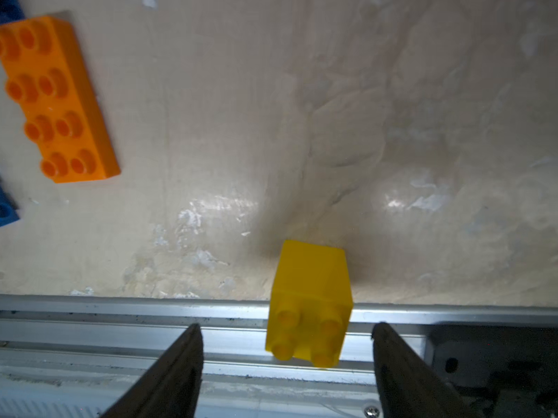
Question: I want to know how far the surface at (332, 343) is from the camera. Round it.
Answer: I'd say 4 inches.

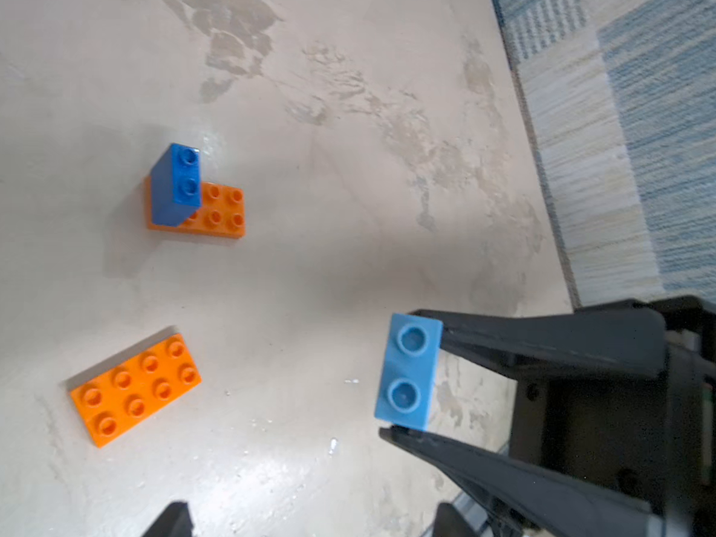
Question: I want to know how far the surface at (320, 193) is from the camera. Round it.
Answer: I'd say 13 inches.

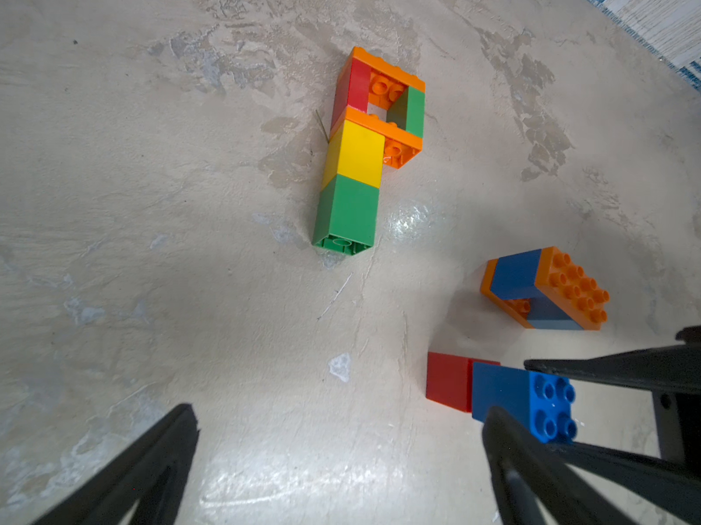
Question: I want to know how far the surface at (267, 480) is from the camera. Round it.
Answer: I'd say 7 inches.

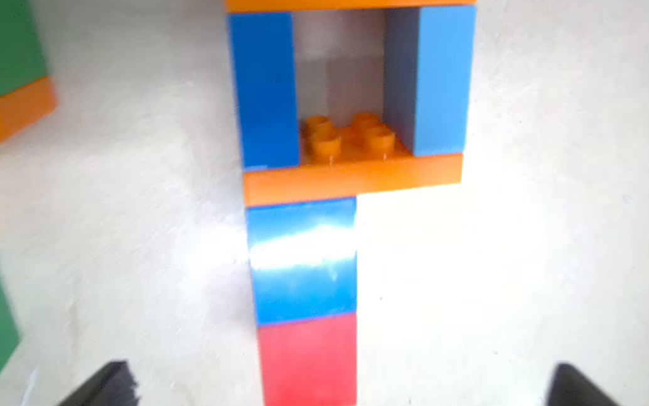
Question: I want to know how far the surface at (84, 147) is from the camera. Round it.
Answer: I'd say 5 inches.

